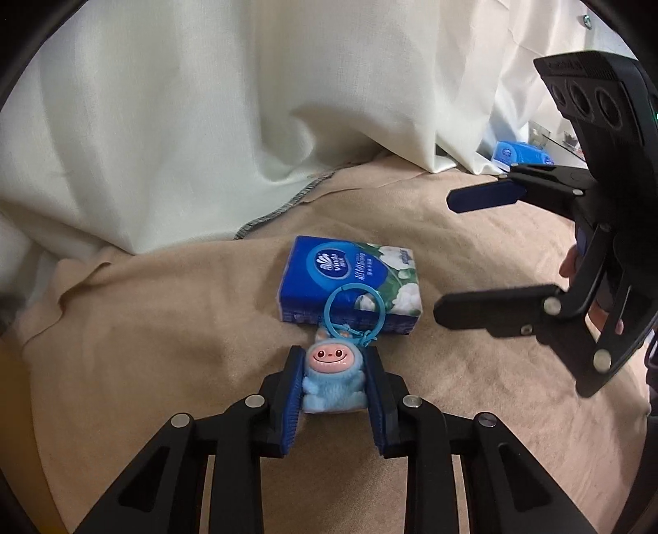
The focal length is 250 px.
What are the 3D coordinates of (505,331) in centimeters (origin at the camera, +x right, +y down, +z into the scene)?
(6.2, 1.7, 7.3)

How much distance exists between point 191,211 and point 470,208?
0.207m

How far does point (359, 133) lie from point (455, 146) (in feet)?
0.535

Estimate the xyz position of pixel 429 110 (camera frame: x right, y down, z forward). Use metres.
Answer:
(0.086, -0.153, 0.169)

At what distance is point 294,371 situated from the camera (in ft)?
0.299

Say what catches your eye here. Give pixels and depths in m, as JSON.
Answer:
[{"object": "tissue pack", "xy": [308, 277], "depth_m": 0.117}, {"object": "tan blanket", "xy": [165, 329], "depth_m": 0.115}, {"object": "white curtain", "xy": [206, 123], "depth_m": 0.143}, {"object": "small blue plush keychain", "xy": [331, 380], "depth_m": 0.091}]

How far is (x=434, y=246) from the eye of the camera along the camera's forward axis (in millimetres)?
175

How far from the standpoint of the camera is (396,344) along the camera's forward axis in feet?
0.402

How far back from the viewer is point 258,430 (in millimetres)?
65

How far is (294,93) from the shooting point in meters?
0.143

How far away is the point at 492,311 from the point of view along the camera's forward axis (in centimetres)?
7.5

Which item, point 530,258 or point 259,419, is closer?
point 259,419

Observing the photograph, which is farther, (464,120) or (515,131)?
(515,131)

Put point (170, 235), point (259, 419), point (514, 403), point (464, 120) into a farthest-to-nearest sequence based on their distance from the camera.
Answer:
point (464, 120) → point (170, 235) → point (514, 403) → point (259, 419)

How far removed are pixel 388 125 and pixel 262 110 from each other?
0.107m

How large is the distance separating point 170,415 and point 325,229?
0.499 feet

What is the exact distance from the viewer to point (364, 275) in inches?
4.77

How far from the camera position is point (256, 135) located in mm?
184
